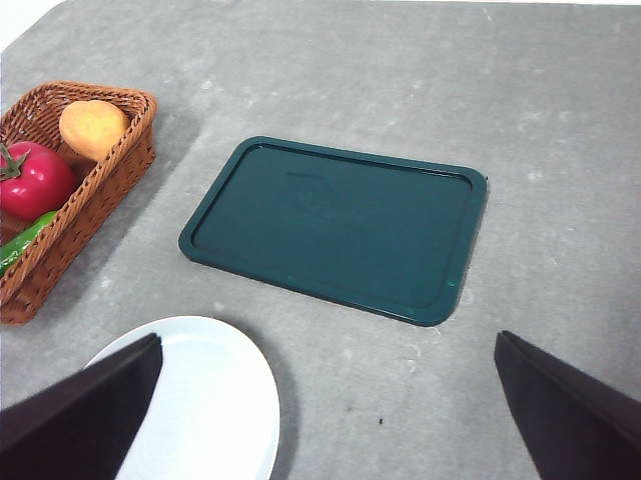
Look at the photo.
Say the plate at pixel (210,425) is blown leftward. Does it drift toward the middle or the edge of the image?
=> the edge
After turning this image 90 degrees to the right, is the green pepper at pixel (12,250) in the top or bottom half?
=> top
